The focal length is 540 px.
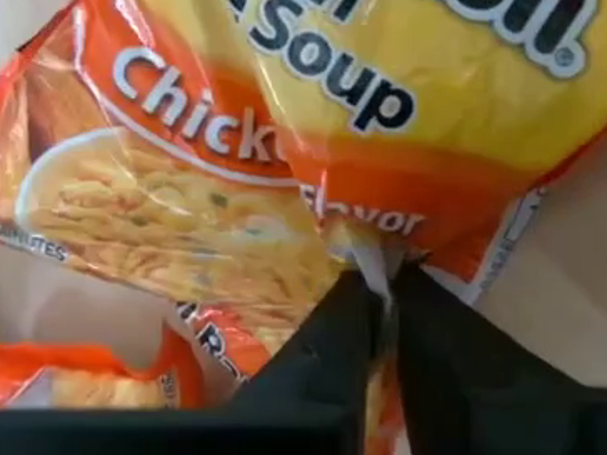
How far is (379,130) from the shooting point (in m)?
0.09

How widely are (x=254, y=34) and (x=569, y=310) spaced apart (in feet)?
0.26

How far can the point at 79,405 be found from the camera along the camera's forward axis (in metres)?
0.13

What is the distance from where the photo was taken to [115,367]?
13.5 centimetres

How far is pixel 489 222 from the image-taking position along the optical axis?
96 mm

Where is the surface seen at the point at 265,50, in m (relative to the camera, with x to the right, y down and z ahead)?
(-0.006, -0.029, 0.089)

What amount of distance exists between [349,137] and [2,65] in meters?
0.16

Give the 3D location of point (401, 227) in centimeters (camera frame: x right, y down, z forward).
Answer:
(1.7, 0.0, 9.4)

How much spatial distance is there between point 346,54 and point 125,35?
0.146 ft

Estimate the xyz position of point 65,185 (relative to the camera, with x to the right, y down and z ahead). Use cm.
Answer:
(-5.1, -0.9, 11.7)

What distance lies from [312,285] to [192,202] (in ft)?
0.10

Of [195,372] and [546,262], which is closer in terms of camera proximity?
[546,262]

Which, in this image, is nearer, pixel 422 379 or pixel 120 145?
pixel 422 379

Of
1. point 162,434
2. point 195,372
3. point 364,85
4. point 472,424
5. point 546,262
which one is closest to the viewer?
point 162,434

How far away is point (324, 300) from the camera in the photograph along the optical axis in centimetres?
8.8

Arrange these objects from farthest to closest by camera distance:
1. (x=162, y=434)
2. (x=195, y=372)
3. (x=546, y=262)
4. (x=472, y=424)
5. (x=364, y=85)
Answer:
(x=195, y=372) > (x=546, y=262) > (x=364, y=85) > (x=472, y=424) > (x=162, y=434)

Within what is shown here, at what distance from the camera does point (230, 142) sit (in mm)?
100

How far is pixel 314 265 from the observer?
0.11 m

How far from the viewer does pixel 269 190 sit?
4.05 inches

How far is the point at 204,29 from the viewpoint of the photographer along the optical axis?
9.4cm

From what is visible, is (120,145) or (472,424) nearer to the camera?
(472,424)

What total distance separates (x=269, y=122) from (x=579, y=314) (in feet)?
0.23

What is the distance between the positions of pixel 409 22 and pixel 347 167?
0.081 feet
